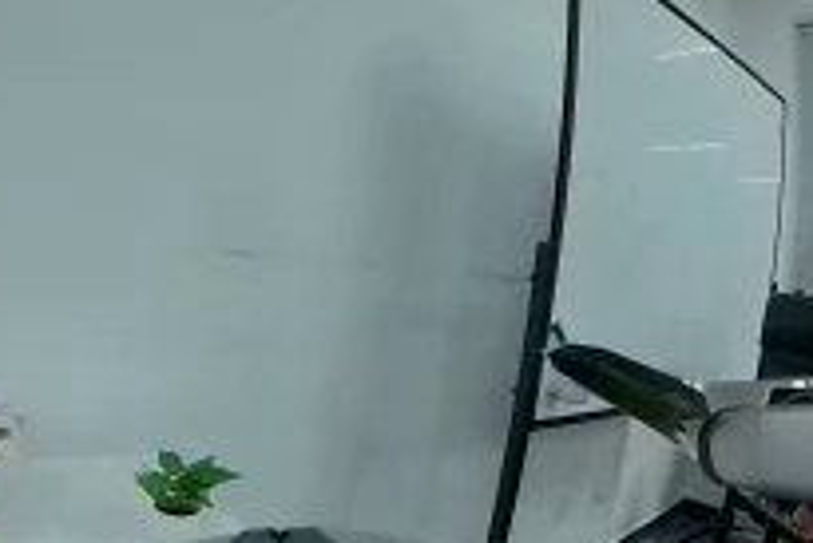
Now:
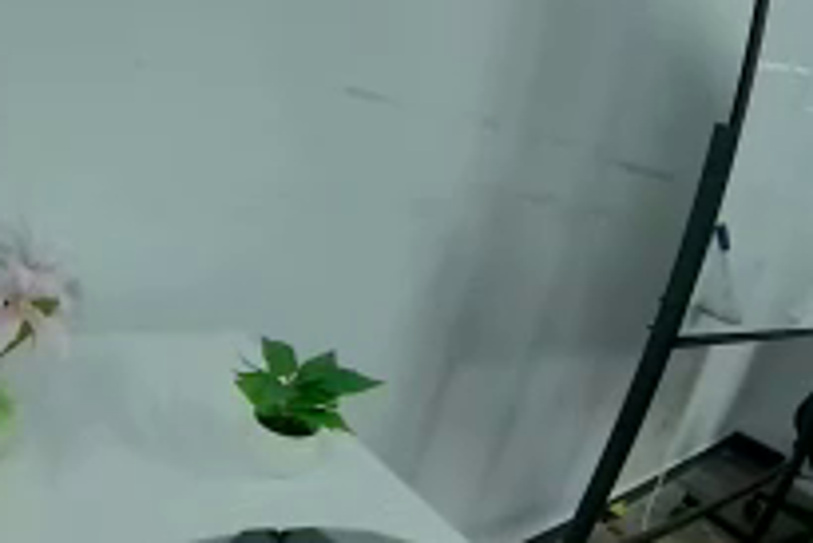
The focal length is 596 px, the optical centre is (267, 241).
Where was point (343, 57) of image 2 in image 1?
[224, 229]
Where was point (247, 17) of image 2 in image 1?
[145, 209]
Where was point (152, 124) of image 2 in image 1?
[78, 296]
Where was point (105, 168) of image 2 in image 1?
[44, 331]
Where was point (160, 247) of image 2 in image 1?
[91, 388]
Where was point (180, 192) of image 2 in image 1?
[103, 345]
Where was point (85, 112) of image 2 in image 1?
[26, 291]
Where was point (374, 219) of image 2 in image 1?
[266, 352]
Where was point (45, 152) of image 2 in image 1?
out of view
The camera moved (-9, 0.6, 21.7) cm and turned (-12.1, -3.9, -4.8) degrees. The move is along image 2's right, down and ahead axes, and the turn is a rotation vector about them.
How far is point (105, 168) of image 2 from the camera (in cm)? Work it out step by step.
In image 1: (44, 331)
Lens distortion: too large to triangulate
Depth by eye ≈ 63.1 cm
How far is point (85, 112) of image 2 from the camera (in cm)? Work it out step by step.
In image 1: (26, 291)
Lens distortion: too large to triangulate
Depth by eye ≈ 60.5 cm
